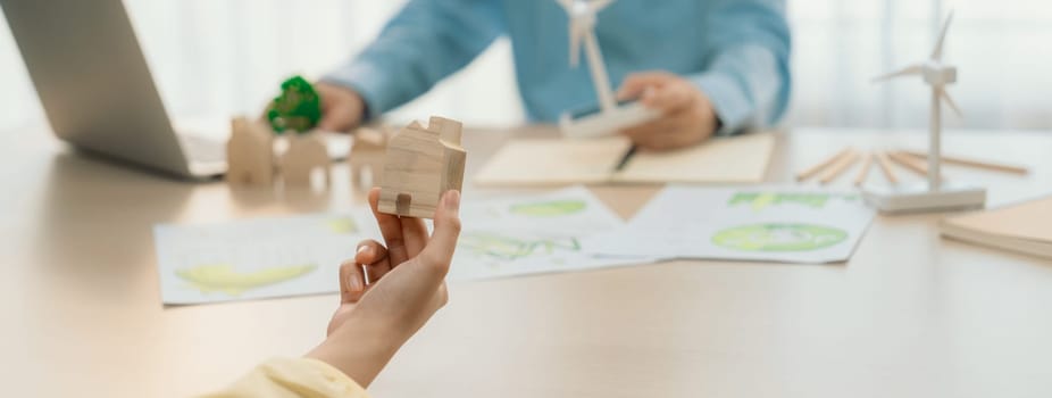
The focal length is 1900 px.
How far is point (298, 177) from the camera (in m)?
2.21
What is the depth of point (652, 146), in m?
2.31
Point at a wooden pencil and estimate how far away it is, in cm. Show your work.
Position in the image: (971, 163)
Edges: (901, 151), (1029, 171)
Apparent size = sqrt((1029 - 901)^2 + (171 - 151)^2) = 130 px
Actual size: about 14.6 cm
Distance = focal length * actual size / apparent size = 1900 * 14.6 / 130 = 213.4 cm
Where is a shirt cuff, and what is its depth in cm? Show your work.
Position in the image: (366, 86)
Edges: (340, 68), (394, 106)
Apparent size = sqrt((394 - 340)^2 + (106 - 68)^2) = 66 px
Actual size: about 9.0 cm
Distance = focal length * actual size / apparent size = 1900 * 9.0 / 66 = 259.1 cm
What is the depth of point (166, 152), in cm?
224.7
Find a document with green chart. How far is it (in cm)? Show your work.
Position in the image: (743, 224)
Edges: (589, 242), (870, 220)
Apparent size = sqrt((870 - 589)^2 + (242 - 220)^2) = 282 px
Actual size: about 28.5 cm
Distance = focal length * actual size / apparent size = 1900 * 28.5 / 282 = 192.0 cm
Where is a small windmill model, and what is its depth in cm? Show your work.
Position in the image: (934, 183)
Edges: (923, 210), (950, 13)
Apparent size = sqrt((950 - 923)^2 + (210 - 13)^2) = 199 px
Actual size: about 20.5 cm
Distance = focal length * actual size / apparent size = 1900 * 20.5 / 199 = 195.7 cm
